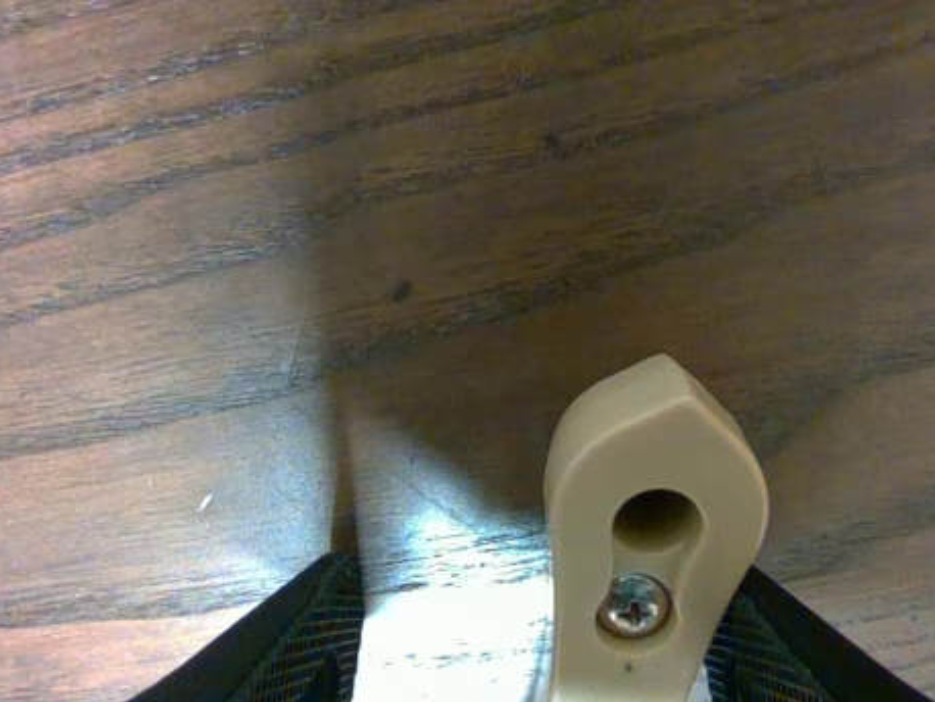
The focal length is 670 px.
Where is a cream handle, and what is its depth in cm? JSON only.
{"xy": [648, 549], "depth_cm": 8.1}
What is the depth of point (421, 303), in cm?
8.3
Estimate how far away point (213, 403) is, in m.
0.088
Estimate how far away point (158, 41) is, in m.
0.075
